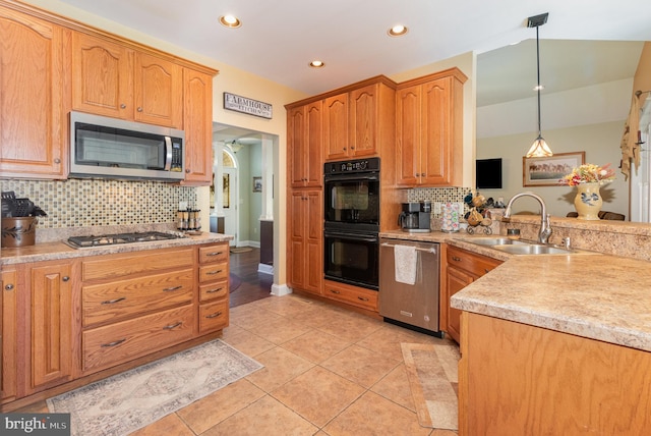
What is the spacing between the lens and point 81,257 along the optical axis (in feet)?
6.27

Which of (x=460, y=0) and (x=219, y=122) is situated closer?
(x=460, y=0)

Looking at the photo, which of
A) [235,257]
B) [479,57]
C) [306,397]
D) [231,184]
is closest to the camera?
[306,397]

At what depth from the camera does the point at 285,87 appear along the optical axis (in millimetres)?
3967

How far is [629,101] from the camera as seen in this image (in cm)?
466

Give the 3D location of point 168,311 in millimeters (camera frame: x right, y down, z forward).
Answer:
(-1183, 701, 2299)

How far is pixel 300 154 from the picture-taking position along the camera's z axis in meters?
3.80

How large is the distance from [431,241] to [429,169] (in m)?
0.77

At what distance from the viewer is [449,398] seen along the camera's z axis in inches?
74.7

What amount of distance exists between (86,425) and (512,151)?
6.91 m

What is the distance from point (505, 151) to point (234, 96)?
5238mm

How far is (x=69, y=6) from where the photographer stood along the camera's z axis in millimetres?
2332

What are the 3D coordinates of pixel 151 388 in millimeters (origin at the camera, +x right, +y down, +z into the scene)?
(-1127, 1100, 1973)

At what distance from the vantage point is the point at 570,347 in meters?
0.81

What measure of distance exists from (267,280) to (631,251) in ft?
13.3

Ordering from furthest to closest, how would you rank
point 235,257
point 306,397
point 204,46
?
point 235,257 → point 204,46 → point 306,397

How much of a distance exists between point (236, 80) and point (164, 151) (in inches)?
56.2

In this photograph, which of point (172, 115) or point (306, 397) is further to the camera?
point (172, 115)

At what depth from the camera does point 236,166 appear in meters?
7.99

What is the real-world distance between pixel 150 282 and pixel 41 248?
674 mm

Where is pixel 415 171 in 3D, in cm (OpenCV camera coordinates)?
(93, -48, 314)

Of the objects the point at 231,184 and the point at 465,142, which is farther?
the point at 231,184

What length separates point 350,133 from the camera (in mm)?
3297
